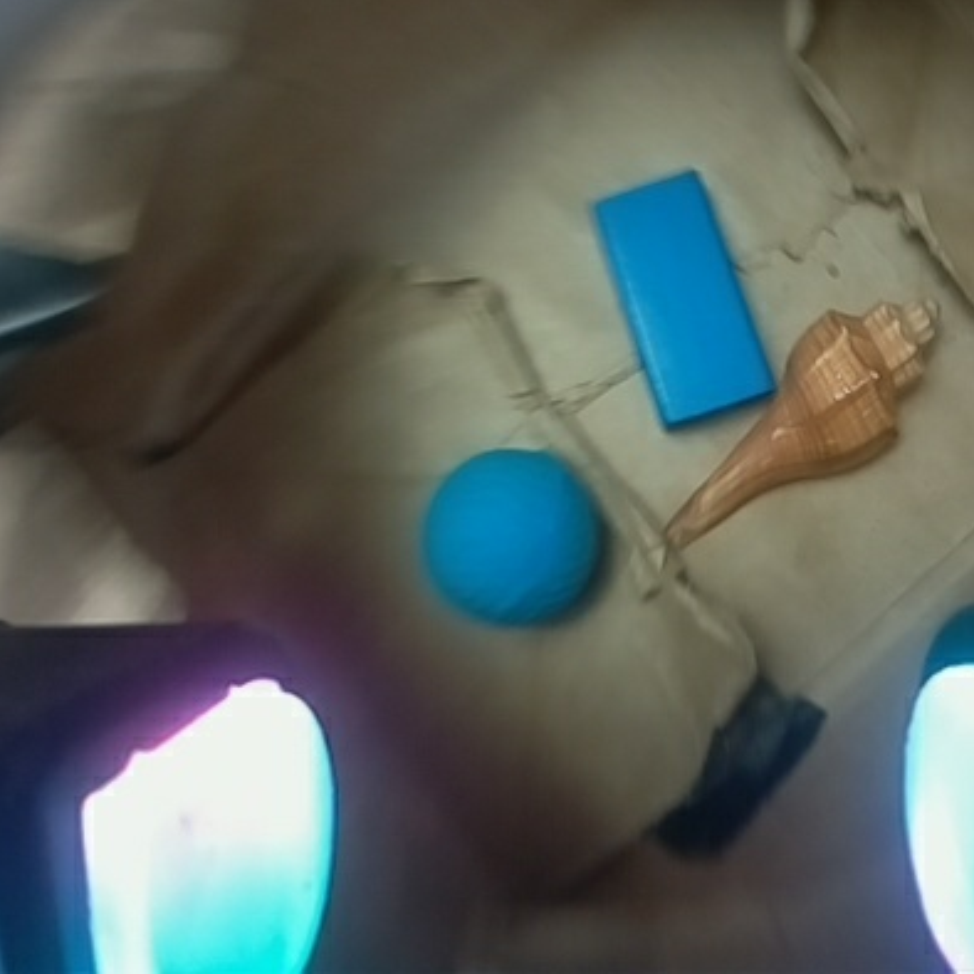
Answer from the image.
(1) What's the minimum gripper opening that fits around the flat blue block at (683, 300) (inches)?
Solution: 1.2 in
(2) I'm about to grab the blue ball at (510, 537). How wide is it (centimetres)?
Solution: 4.5 cm
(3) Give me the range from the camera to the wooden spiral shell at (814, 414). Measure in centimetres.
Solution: 19.2 cm
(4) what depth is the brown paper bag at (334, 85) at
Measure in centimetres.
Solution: 19.4 cm
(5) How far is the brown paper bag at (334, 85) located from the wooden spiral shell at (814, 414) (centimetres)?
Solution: 13.9 cm
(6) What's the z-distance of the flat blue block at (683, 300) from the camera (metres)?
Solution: 0.206 m
